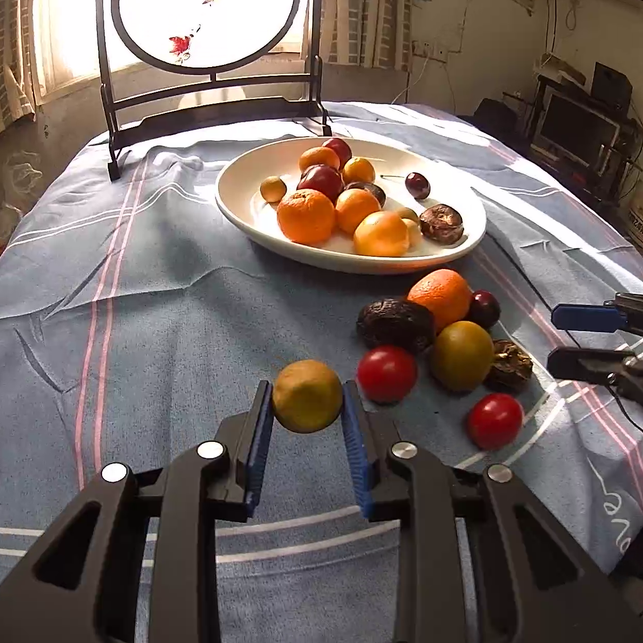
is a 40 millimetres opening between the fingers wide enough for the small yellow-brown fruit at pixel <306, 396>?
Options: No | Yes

Yes

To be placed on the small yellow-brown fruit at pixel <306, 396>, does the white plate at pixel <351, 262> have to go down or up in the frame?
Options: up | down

down

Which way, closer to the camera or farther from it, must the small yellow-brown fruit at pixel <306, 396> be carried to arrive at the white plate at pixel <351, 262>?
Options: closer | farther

farther

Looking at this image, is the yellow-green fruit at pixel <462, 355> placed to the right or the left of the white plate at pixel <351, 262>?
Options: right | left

right

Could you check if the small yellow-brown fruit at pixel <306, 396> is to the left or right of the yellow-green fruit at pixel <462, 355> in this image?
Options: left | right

left

